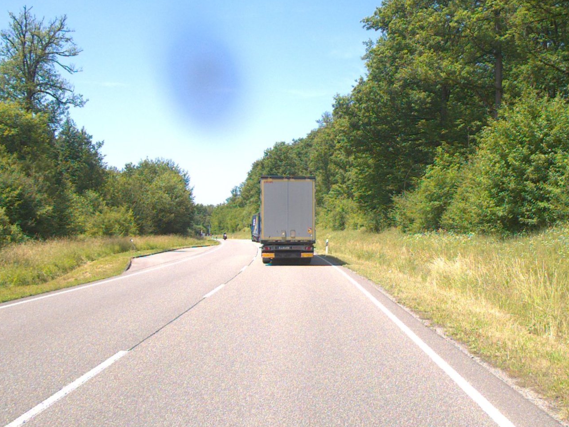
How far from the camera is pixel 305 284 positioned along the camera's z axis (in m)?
21.0

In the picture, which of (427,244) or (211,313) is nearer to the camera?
(211,313)

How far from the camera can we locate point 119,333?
11.0 meters

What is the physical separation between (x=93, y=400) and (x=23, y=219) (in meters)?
42.4

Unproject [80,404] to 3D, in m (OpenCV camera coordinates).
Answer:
(-1.80, 1.62, 6.50)

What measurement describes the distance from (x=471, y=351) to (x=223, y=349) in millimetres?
3261

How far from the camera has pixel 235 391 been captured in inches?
274

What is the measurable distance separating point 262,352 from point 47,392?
2922mm

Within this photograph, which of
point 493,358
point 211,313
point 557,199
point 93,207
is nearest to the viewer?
point 493,358

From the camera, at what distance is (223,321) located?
1241 centimetres

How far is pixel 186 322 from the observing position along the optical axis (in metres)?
12.3

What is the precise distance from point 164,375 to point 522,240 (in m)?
19.4

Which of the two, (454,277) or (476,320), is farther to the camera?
(454,277)

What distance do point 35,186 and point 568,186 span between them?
36524 mm

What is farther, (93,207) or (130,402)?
(93,207)

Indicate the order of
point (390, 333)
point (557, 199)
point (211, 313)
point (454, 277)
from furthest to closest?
point (557, 199), point (454, 277), point (211, 313), point (390, 333)

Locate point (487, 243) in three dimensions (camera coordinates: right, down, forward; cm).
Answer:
(787, 111, 2746)

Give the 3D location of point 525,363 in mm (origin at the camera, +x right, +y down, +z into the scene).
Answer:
(2758, 1640, 8054)

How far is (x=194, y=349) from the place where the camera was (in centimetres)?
949

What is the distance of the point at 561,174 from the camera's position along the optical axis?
27084 millimetres

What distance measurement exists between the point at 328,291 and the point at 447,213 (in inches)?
1002

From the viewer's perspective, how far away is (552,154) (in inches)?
1037

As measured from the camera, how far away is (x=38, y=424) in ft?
19.2
